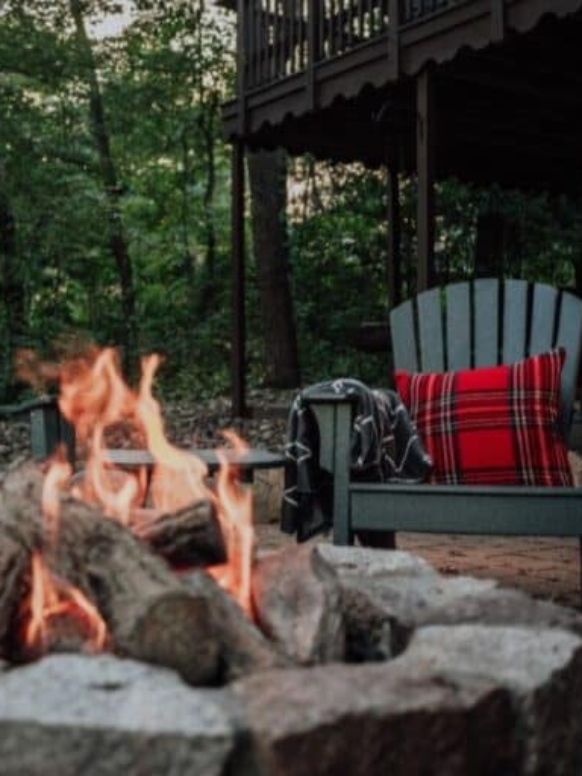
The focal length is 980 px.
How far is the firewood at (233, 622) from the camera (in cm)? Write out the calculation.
Edge pixels: (178, 574), (270, 669)
Physical size ≈ 16.9 cm
Size in the image = √((270 - 178)² + (669 - 574)²) = 132 px
Depth = focal length · physical size / size in the image = 980 · 16.9 / 132 = 125.5 cm
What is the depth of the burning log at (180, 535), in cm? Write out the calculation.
Edge pixels: (136, 535), (215, 508)
Physical size ≈ 12.8 cm
Size in the image = √((215 - 136)² + (535 - 508)²) = 83 px
Depth = focal length · physical size / size in the image = 980 · 12.8 / 83 = 151.1 cm
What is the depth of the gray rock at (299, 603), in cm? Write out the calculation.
Edge pixels: (305, 543), (305, 663)
Physical size ≈ 17.1 cm
Size in the image = 663 - 543 = 120 px
Depth = focal length · physical size / size in the image = 980 · 17.1 / 120 = 139.7 cm
